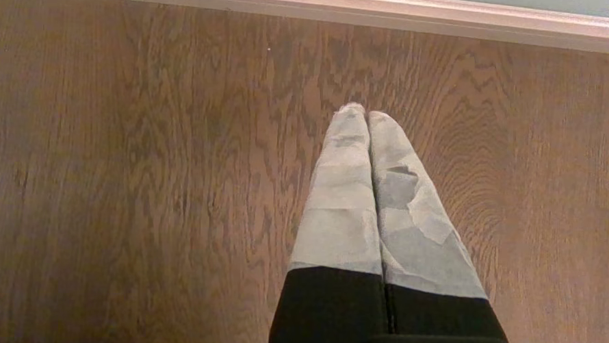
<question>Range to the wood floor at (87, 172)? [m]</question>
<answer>0.59 metres</answer>
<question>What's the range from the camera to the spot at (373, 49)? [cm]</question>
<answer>59 centimetres</answer>
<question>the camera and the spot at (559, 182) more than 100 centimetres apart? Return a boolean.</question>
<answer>false</answer>
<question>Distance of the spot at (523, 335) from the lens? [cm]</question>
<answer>59 centimetres</answer>
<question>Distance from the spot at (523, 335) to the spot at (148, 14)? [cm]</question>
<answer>67 centimetres</answer>
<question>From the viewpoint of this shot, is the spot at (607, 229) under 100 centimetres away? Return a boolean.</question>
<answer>true</answer>
